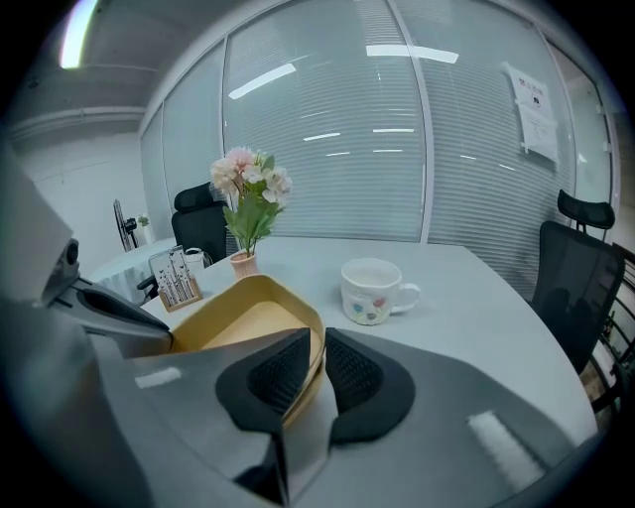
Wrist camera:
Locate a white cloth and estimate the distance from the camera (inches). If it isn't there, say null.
null

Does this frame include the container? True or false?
true

